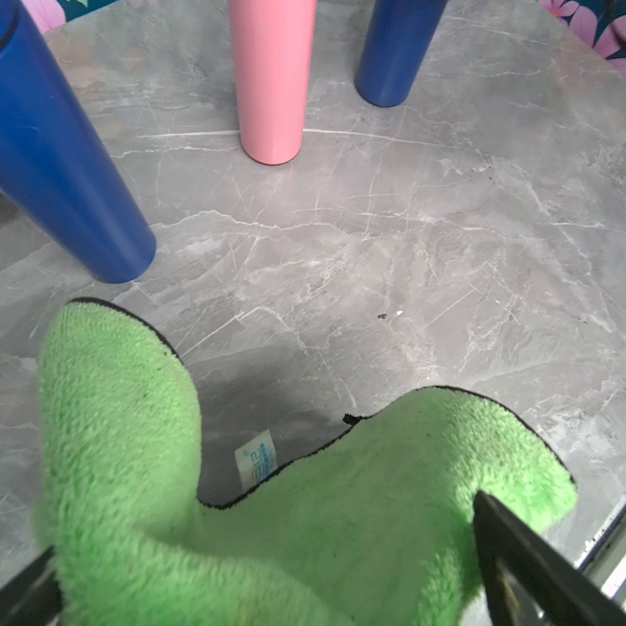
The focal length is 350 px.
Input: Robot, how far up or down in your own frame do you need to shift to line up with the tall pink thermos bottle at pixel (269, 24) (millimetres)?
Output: up by 147 mm
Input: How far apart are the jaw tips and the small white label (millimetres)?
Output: 197 mm
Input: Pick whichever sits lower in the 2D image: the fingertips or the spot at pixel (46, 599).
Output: the spot at pixel (46, 599)
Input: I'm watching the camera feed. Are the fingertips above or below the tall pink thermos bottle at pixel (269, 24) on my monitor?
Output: below
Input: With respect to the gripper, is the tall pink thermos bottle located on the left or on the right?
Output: left
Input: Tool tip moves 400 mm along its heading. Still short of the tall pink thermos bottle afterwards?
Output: no
